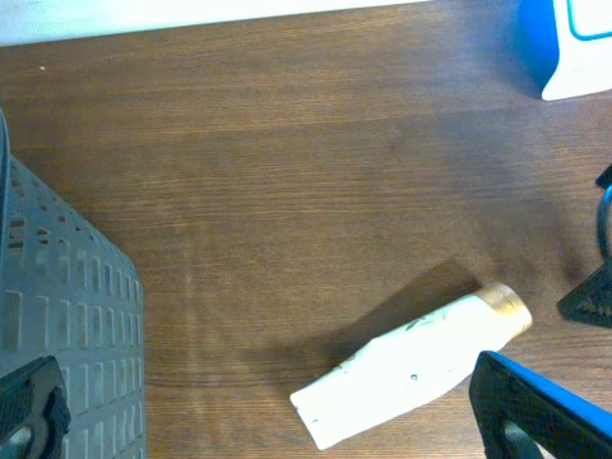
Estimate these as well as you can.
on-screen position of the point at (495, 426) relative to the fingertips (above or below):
below
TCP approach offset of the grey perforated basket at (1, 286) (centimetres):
5.4
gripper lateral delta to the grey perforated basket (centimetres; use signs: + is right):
-9.7
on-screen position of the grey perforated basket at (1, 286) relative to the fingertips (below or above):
above
